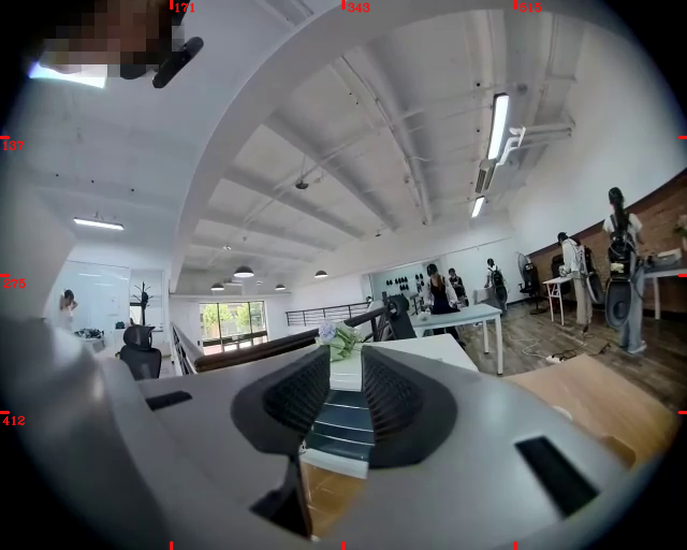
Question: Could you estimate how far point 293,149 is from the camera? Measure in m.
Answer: About 2.34 metres from the camera.

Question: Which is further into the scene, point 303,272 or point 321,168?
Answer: Point 303,272 is the more distant one.

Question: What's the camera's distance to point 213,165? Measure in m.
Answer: The depth is 0.83 metres.

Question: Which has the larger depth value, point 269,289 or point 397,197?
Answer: Point 269,289 is deeper.

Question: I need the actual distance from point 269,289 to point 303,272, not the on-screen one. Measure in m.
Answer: roughly 1.85 metres

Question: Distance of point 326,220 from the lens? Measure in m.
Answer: 4.94 metres.

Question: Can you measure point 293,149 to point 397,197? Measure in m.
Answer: About 2.97 metres.

